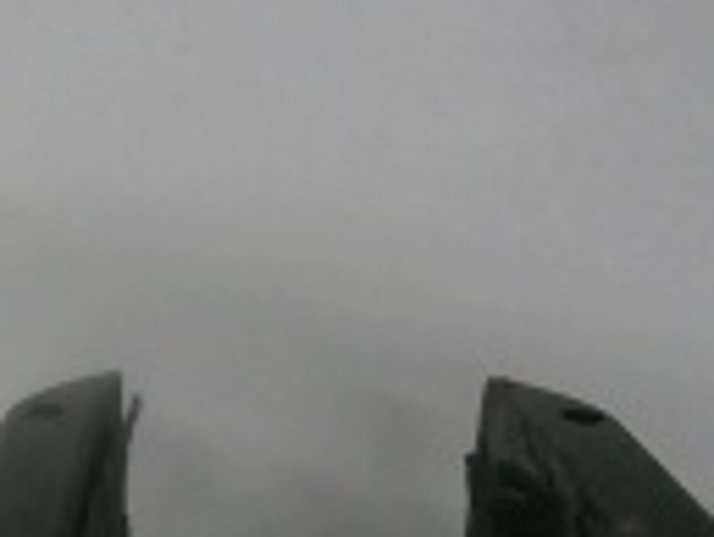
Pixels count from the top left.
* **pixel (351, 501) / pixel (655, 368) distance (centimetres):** 4.0
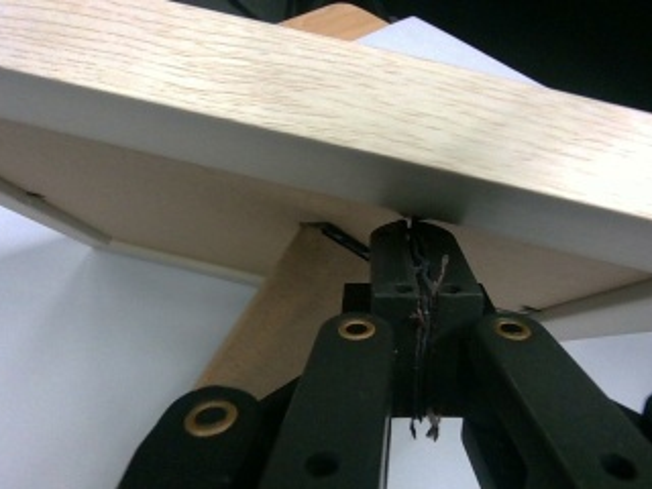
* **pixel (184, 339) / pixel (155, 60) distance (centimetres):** 19.1
